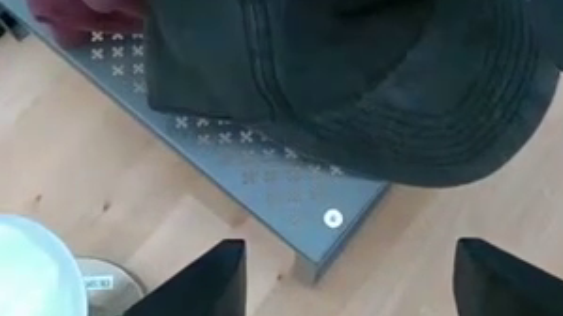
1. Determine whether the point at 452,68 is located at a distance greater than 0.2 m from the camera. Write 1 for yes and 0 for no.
1
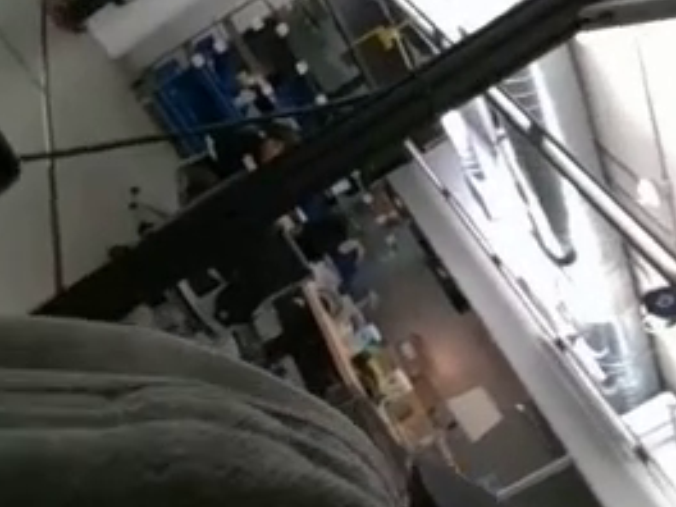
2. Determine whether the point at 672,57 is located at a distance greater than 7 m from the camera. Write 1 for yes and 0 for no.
0
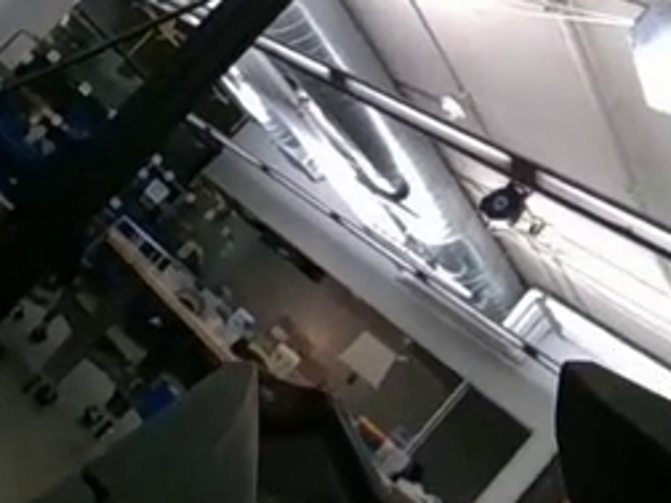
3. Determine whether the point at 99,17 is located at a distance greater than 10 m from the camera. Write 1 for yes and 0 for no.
0
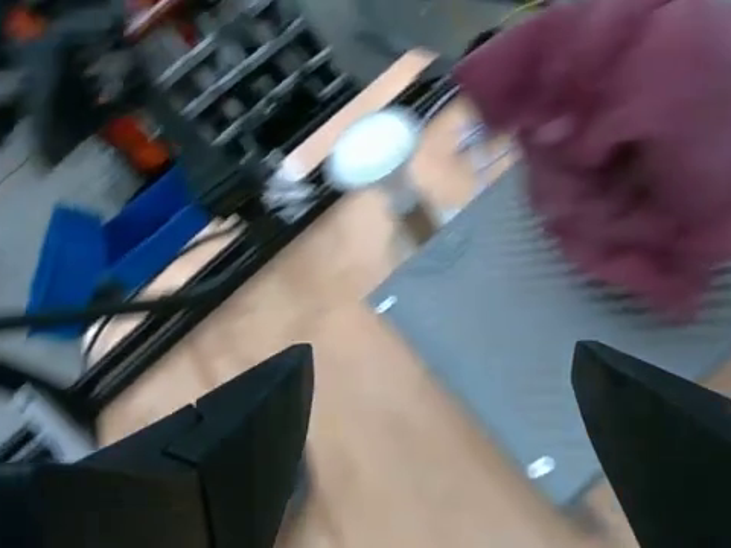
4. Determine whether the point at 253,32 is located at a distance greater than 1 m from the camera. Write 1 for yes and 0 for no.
1
